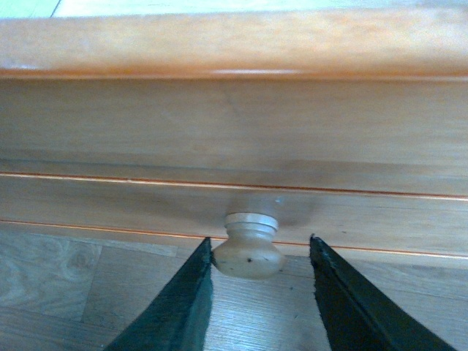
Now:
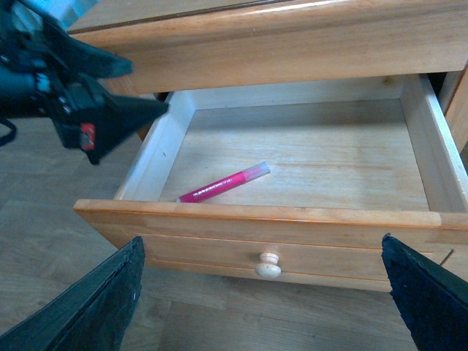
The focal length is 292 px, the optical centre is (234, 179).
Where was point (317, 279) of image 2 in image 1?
hidden
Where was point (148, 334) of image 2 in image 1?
[71, 290]
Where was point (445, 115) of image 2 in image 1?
out of view
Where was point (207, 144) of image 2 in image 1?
out of view
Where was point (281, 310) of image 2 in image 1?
hidden
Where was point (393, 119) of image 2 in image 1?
out of view
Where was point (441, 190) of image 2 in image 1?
out of view
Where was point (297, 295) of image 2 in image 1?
hidden
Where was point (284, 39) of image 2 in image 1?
out of view
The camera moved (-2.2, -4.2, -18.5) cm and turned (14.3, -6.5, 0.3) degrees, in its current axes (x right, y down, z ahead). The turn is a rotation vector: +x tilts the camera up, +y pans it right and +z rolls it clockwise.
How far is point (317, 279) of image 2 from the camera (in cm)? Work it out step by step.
Match in image 1: hidden, so can't triangulate
Depth by eye ≈ 31.2 cm
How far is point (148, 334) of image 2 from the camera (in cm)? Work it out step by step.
Match in image 1: (71, 290)
Lens distortion: small
Without the rotation = (71, 290) rotated by (-14.3, 6.5, -0.3) degrees = (94, 375)
Parallax in x = 94 - 148 = -54 px
Pixels from centre = 94 - 234 = -140 px
Depth = (focal length * move right - pixels from centre * move ahead) / parallax = (292 * (-2.2) - (-140) * (-18.5)) / (-54) = (-642.4 - 2590) / (-54) = -3232.4 / (-54) = 59.9 cm
